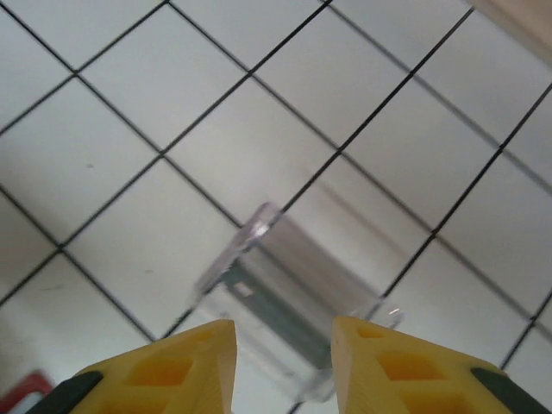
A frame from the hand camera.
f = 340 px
<question>Please verify whether the lens is less than 13 cm from point column 105, row 89. Return a boolean.</question>
<answer>false</answer>
<question>Distance of point column 410, row 70 from camera < 73 cm? Return a boolean.</question>
<answer>true</answer>
<question>Estimate how far point column 177, row 125 lies from point column 336, row 261 in the physical scene.</question>
<answer>16.5 cm</answer>
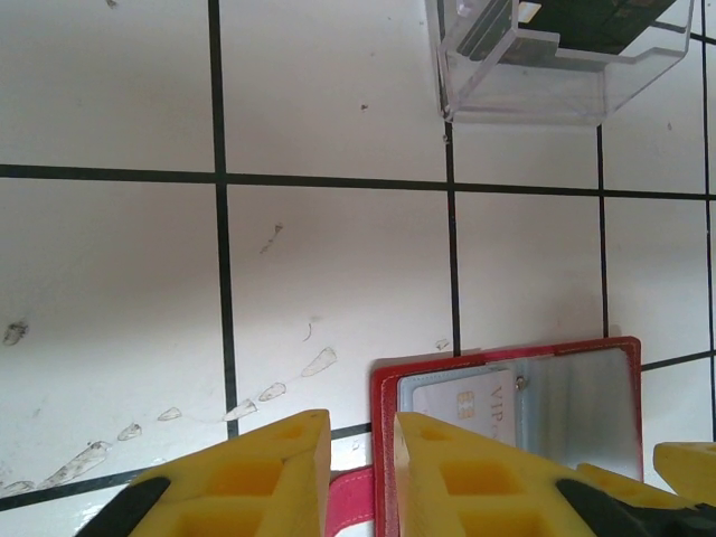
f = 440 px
<question>Please verify whether the lens is less than 6 cm from point column 112, row 382. Return a boolean.</question>
<answer>false</answer>
<question>Distance of point column 516, row 495 from camera < 10 cm? Return a boolean.</question>
<answer>true</answer>
<question>Estimate how far point column 346, row 255 lies from point column 653, row 121 in the physical scene.</question>
<answer>21.3 cm</answer>
